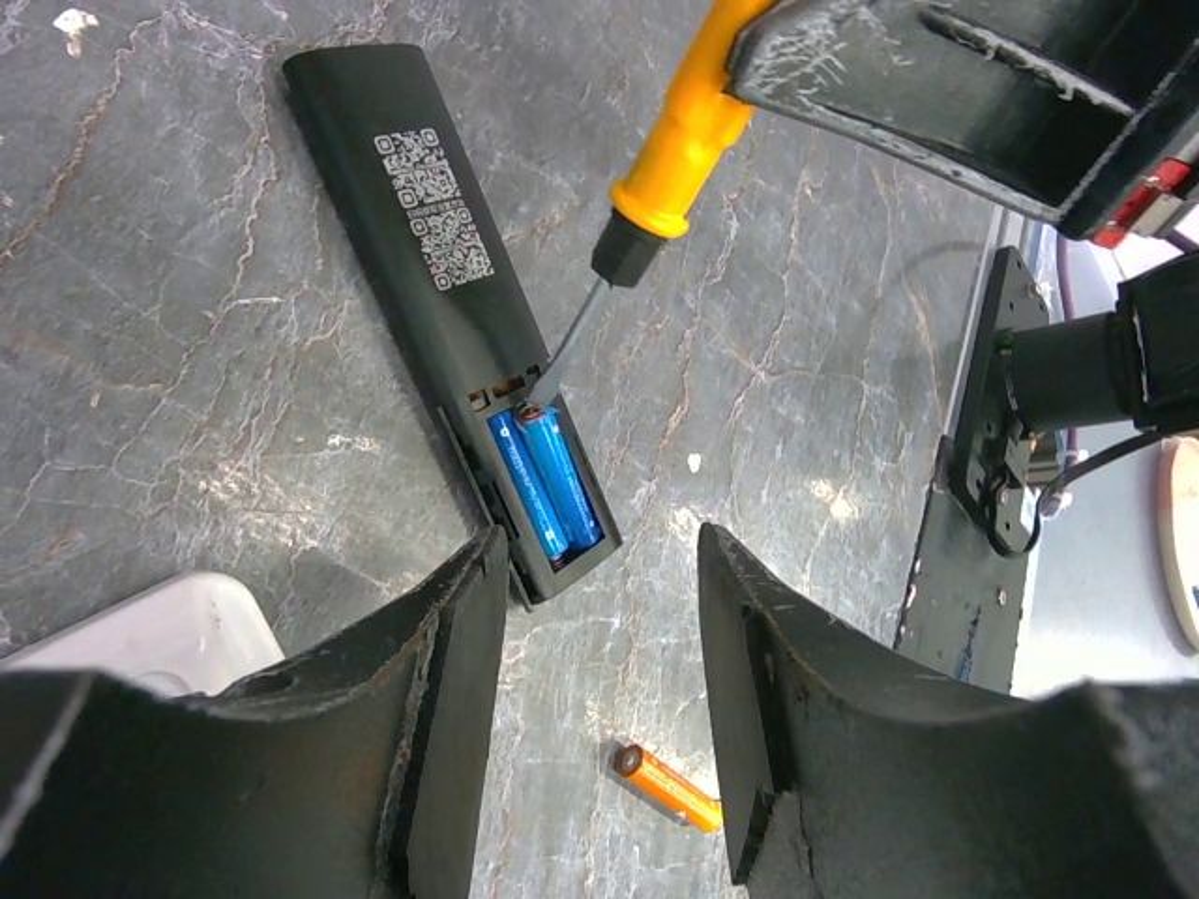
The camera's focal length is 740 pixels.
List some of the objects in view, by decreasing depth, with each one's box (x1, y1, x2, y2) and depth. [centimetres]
1. orange battery: [614, 744, 723, 833], 21.7 cm
2. blue battery: [489, 410, 570, 564], 19.9 cm
3. blue battery: [515, 405, 603, 551], 19.9 cm
4. white plastic tray: [0, 573, 283, 697], 13.6 cm

